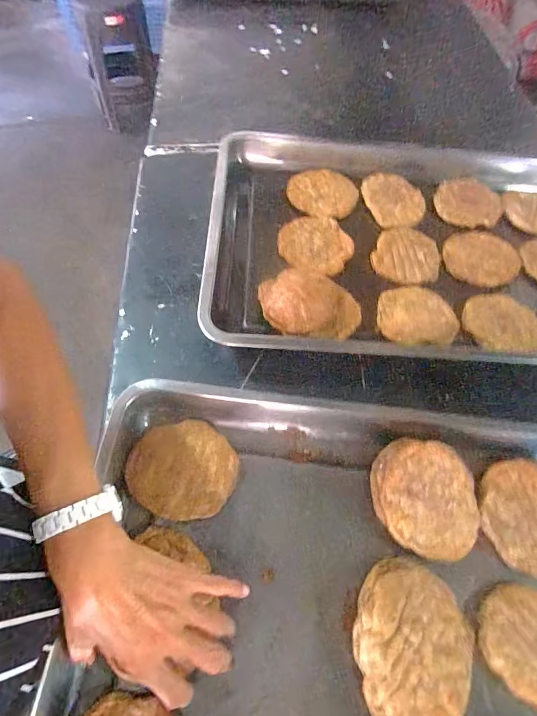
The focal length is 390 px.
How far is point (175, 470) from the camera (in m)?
0.392
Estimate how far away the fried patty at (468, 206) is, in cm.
62.2
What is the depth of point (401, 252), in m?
0.549
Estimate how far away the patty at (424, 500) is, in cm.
38.3
